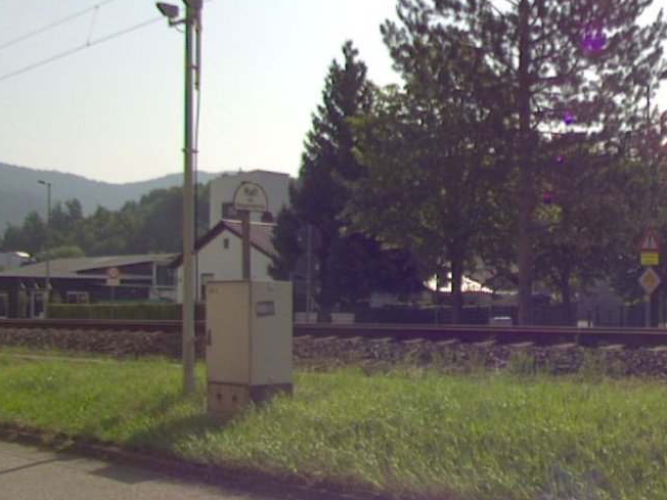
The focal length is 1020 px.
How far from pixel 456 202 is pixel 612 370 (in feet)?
87.0

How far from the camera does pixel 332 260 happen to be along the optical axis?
46.6 metres

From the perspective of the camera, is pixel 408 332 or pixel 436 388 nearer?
pixel 436 388

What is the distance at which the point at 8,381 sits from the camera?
47.9ft

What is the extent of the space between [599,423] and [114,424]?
5345 mm

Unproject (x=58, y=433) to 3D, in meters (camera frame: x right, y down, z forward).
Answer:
(-2.61, 1.74, 10.54)

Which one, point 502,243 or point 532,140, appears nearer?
point 532,140

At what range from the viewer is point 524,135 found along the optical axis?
32.2 meters

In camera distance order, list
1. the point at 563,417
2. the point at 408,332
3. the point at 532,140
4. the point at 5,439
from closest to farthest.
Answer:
1. the point at 563,417
2. the point at 5,439
3. the point at 408,332
4. the point at 532,140

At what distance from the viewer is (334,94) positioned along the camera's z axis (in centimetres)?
4937

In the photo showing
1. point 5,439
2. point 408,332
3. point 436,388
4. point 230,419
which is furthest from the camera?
point 408,332

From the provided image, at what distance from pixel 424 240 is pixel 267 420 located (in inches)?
1182

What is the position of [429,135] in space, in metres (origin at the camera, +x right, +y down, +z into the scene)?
(3.23, -3.68, 33.83)

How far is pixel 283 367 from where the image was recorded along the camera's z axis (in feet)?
33.6

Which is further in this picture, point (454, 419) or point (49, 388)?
point (49, 388)

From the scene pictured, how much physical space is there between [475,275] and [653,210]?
11.0 m

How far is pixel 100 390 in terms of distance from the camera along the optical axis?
12539 millimetres

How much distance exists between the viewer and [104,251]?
5185 centimetres

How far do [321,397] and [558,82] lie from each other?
19.3 metres

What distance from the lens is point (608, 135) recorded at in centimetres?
2826

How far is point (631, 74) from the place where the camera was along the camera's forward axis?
3065 centimetres

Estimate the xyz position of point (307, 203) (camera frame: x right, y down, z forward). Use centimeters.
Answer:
(-105, -206, 4825)

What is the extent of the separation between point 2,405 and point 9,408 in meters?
0.57
